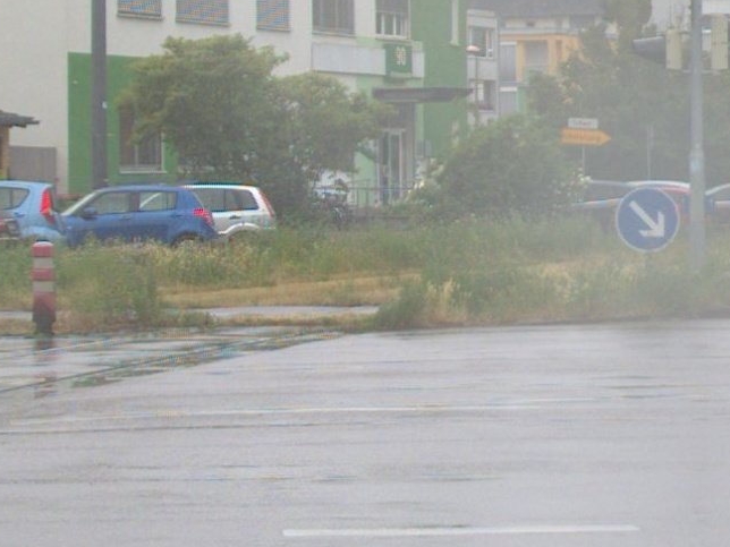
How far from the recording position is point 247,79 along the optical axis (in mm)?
77795

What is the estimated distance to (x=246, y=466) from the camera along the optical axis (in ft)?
61.2

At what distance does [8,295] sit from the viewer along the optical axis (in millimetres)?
41470

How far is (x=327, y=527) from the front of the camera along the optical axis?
15837 millimetres
